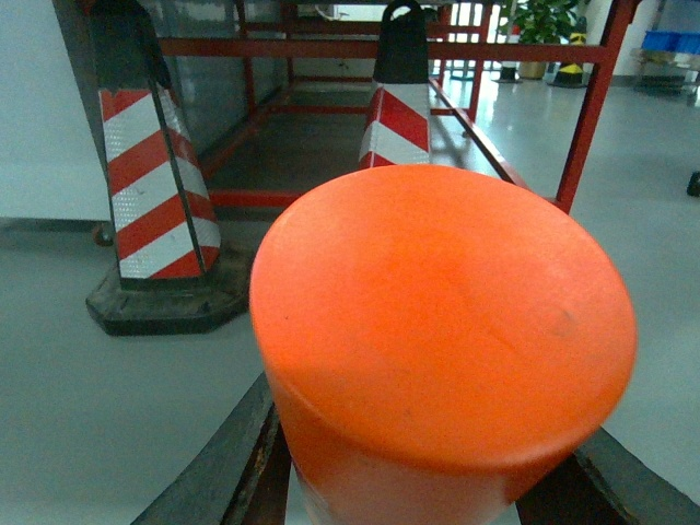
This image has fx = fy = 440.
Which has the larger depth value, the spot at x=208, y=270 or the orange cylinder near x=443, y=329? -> spot at x=208, y=270
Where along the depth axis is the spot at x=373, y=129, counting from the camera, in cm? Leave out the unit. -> 92.8
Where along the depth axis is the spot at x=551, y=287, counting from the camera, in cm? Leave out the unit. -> 7.2
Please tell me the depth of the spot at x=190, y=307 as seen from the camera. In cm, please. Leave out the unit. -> 99.0
